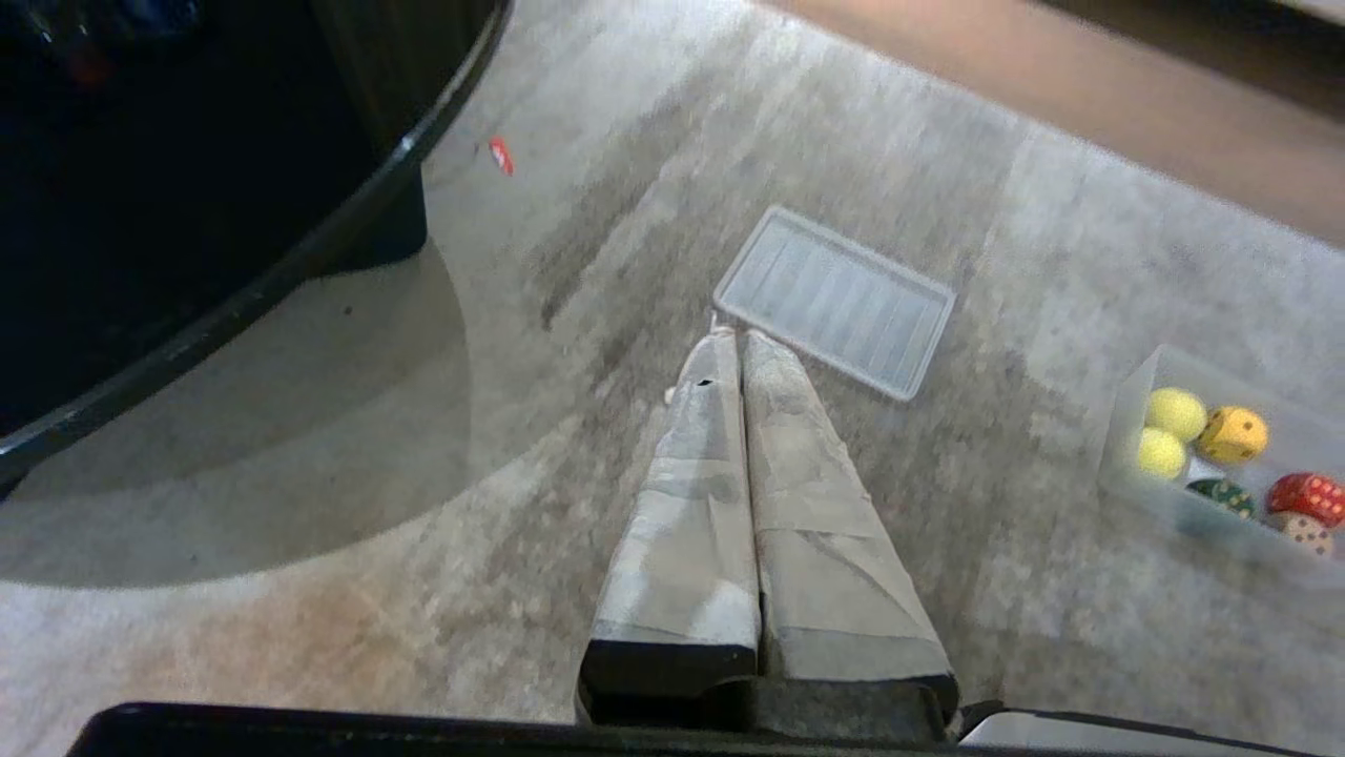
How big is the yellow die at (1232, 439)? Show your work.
Physical size ≈ 6.7 cm
Opposite edges: (1218, 462), (1251, 411)
Size in the image = √((1251 - 1218)² + (462 - 411)²) = 61 px
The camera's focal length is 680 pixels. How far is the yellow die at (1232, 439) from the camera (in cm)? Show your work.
Distance = focal length · physical size / size in the image = 680 · 6.7 / 61 = 74.7 cm
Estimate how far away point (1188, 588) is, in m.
0.732
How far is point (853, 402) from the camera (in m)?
0.796
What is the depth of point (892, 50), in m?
1.105
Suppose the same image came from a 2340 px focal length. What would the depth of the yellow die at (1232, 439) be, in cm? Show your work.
Distance = focal length · physical size / size in the image = 2340 · 6.7 / 61 = 257.0 cm
